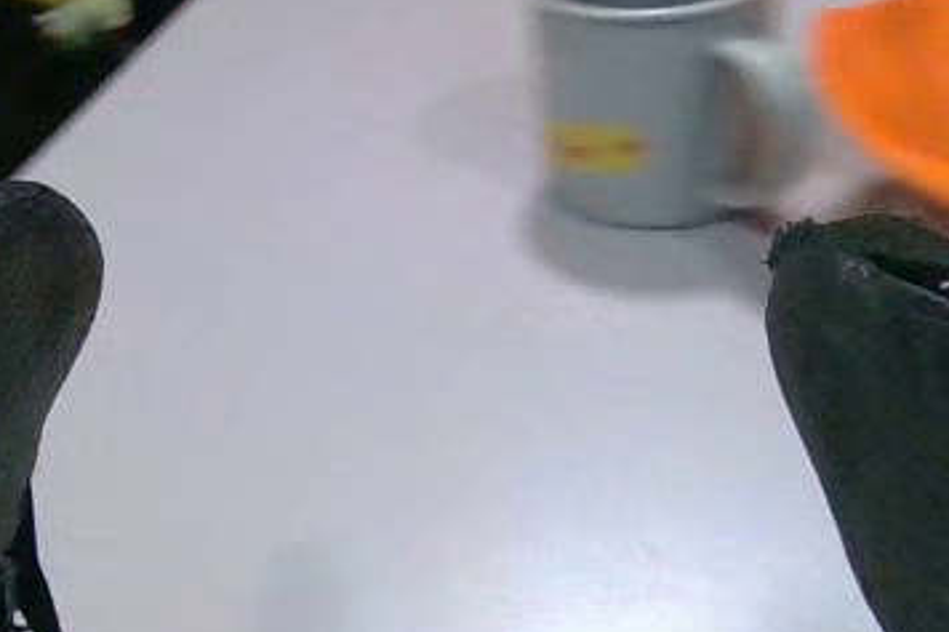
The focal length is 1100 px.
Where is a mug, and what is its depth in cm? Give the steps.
Position in the image: (678, 116)
Edge pixels: (543, 91), (798, 66)
Size in pixels = sqrt((798 - 543)^2 + (91 - 66)^2) = 256 px
Real size: about 7.8 cm
Distance = focal length * real size / size in pixels = 1100 * 7.8 / 256 = 33.5 cm
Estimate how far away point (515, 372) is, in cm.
30.6
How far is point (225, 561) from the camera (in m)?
0.262
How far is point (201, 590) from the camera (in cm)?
25.5
